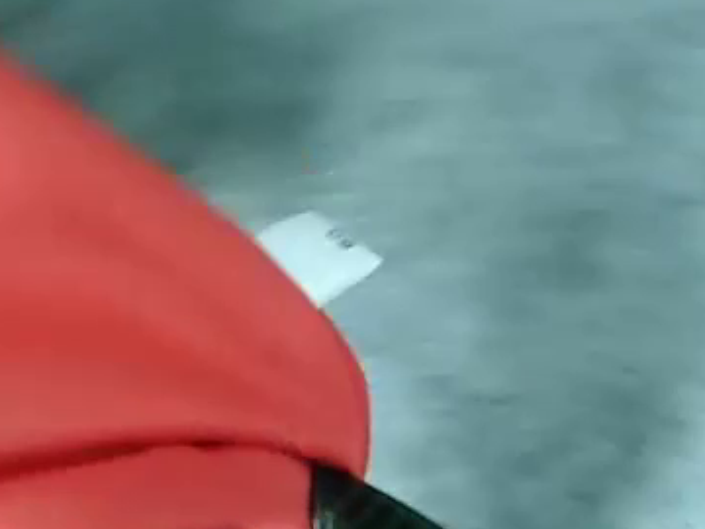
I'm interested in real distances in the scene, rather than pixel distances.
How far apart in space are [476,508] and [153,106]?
0.386 ft

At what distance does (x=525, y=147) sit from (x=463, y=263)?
0.025 metres

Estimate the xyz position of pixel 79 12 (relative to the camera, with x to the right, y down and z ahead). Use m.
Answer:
(-0.043, -0.039, 0.144)

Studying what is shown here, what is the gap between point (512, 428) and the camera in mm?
197

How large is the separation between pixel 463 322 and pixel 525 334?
0.57 inches

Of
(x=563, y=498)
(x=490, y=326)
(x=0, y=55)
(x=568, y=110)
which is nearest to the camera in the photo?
(x=0, y=55)

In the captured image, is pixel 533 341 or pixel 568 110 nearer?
pixel 568 110

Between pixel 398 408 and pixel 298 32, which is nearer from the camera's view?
pixel 298 32

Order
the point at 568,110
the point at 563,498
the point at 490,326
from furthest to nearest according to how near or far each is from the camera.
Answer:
the point at 563,498, the point at 490,326, the point at 568,110

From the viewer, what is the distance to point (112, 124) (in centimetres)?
15.2

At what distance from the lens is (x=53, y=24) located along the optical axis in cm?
14.4

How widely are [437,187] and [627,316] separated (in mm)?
54

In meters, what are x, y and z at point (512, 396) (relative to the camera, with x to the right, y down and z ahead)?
(0.035, 0.029, 0.193)

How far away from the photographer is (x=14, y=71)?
0.141 meters

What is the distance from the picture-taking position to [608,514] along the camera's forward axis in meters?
0.214

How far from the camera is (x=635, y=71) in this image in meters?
0.161

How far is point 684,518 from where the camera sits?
0.719ft

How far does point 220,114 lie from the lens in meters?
0.154

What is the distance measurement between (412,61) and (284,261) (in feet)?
0.143

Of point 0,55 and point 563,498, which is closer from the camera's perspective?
point 0,55

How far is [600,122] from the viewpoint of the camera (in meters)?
0.165

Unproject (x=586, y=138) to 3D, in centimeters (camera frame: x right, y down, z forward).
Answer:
(4.3, -2.3, 16.6)

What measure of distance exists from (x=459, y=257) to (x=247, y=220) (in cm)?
4.2
